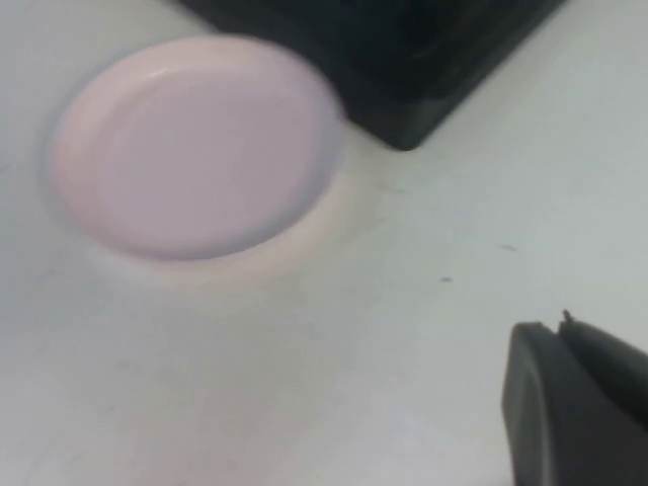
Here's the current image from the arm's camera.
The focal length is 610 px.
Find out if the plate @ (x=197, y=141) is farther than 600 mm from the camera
no
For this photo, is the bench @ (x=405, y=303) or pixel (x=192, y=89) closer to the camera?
The bench @ (x=405, y=303) is closer.
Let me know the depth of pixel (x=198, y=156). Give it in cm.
Pixel (x=198, y=156) sits about 41.9 cm away.
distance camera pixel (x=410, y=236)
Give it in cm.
Depth: 39.1 cm.
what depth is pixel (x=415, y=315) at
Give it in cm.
That's 36.1 cm.
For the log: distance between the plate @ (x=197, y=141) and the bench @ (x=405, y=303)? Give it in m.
Roughly 0.184 m in a straight line.
